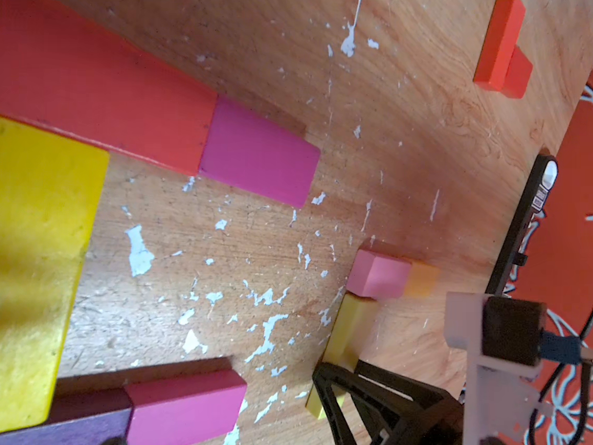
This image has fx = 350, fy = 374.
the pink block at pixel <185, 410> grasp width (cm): 3.2
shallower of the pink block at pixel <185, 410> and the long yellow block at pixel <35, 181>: long yellow block
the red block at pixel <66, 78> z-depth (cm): 9.4
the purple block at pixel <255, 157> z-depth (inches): 5.6
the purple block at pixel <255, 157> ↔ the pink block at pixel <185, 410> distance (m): 0.112
